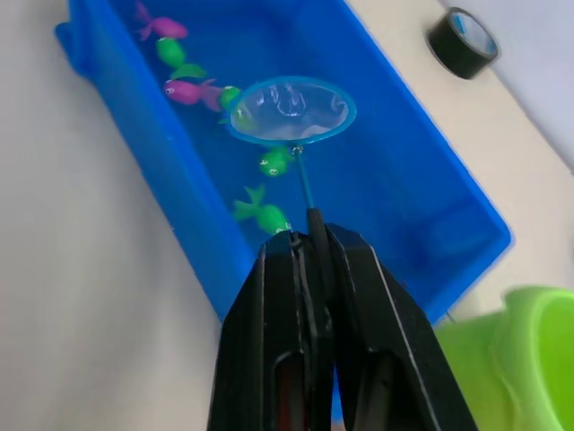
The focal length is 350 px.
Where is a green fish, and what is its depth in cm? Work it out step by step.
Position in the image: (170, 51)
Endpoints: (157, 41), (189, 76)
Size in pixels = sqrt((189 - 157)^2 + (76 - 41)^2) = 47 px
Actual size: about 3.3 cm
Distance from the camera = focal length * actual size / size in pixels = 350 * 3.3 / 47 = 24.6 cm
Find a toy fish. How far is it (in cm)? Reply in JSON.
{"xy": [166, 27], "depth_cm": 24.9}
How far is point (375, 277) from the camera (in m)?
0.07
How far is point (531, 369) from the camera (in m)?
0.17
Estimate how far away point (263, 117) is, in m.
0.23
